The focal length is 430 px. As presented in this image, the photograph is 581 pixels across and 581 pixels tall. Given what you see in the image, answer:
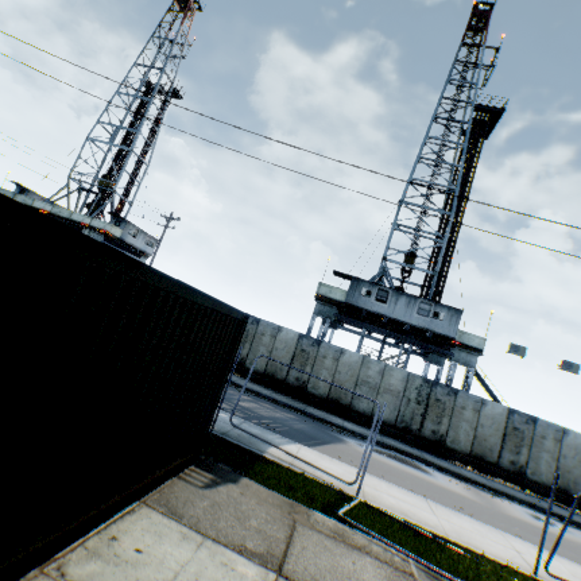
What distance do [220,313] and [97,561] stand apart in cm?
363

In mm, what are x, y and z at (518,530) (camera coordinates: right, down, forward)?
(6901, 7236, 14694)

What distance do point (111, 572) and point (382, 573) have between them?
434 cm

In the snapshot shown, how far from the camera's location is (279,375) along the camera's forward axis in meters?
24.7

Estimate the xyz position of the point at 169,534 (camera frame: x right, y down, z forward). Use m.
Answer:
(-1.56, 3.07, 5.79)

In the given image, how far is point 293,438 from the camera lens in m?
15.2

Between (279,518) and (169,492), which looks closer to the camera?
(169,492)

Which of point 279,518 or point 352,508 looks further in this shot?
point 352,508

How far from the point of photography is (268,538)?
682 centimetres

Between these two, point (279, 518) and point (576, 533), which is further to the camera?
point (576, 533)

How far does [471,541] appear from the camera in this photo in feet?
35.4

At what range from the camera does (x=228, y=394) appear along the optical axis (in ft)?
62.4

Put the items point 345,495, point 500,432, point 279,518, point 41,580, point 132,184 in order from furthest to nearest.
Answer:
point 132,184 → point 500,432 → point 345,495 → point 279,518 → point 41,580

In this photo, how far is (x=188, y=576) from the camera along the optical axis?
512 centimetres

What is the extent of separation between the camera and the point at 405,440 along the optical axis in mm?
23426

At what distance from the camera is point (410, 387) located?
23.8m

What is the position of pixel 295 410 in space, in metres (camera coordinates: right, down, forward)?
(0.18, 5.61, 21.40)

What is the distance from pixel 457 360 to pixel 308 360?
10204 millimetres

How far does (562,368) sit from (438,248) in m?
11.2

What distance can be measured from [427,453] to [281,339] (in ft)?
30.1

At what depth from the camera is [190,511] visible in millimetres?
6637

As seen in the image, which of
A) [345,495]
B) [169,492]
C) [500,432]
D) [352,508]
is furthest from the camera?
[500,432]

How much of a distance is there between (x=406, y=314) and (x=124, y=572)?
24.9 metres
